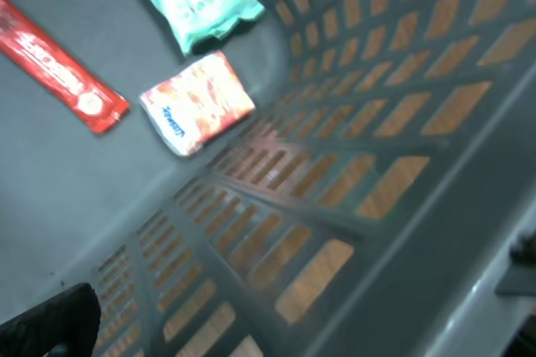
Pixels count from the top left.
The lateral shift required before the jaws line up with the green packet is 5cm to the left.
Counting only the direction the gripper points, the green packet is ahead of the jaw tips by 23cm.
To be in line with the red stick pack, the fingertips should slide 16cm to the left.
Expressed in the hand's own frame, the displacement to the orange-white sachet is 6cm to the left, 1cm up and 20cm forward.
The fingertips would draw even with the red stick pack after a forward move of 18cm.
